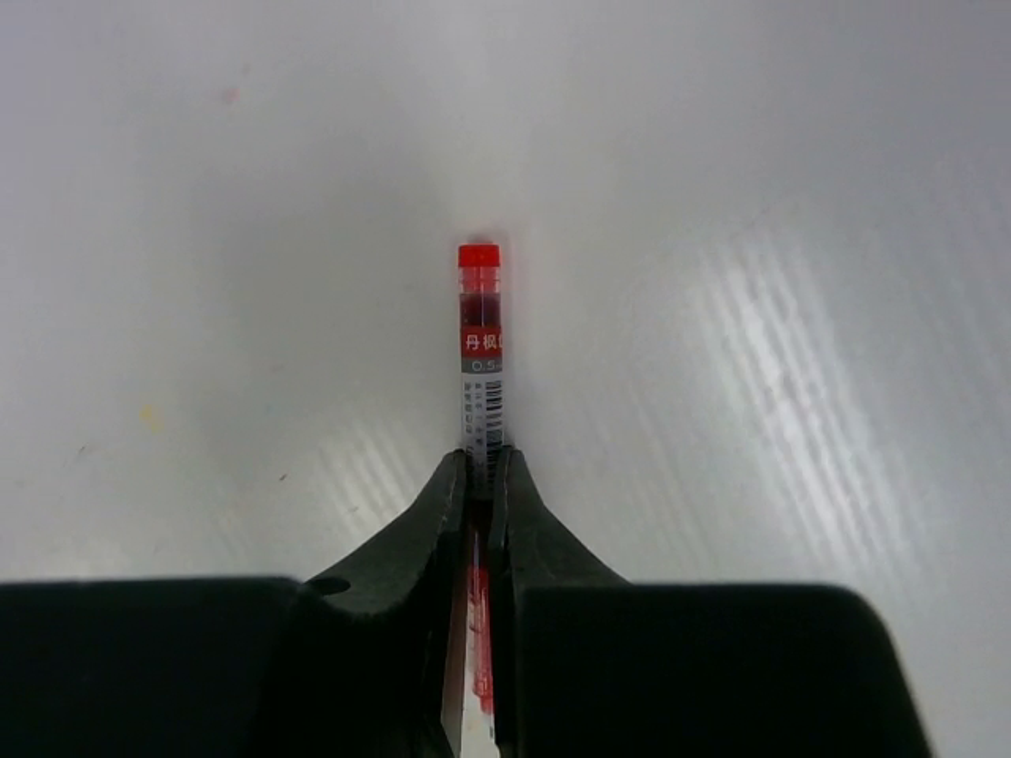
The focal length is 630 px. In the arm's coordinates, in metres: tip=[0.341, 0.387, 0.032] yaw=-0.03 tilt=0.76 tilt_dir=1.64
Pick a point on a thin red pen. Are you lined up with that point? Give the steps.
Thin red pen: pixel (479, 340)
Going straight down, the gripper lands at: (487, 463)
Offset right in the picture ≈ -0.001 m
Offset up in the picture ≈ 0.030 m
Picture right, in the arm's axes = (cos(yaw), sin(yaw)) = (cos(-0.03), sin(-0.03)) = (1.000, -0.030)
Picture up, in the arm's axes = (-sin(yaw), cos(yaw)) = (0.030, 1.000)
Move = offset right · picture right + offset up · picture up = -0.001 · (1.000, -0.030) + 0.030 · (0.030, 1.000) = (0.000, 0.030) m
New position = tip + move = (0.341, 0.387) + (0.000, 0.030) = (0.341, 0.417) m
Distance to move = √(0.000² + 0.030²) = 0.030 m
Lined up (within 0.02 m)? 0.030 ≥ 0.02, so no
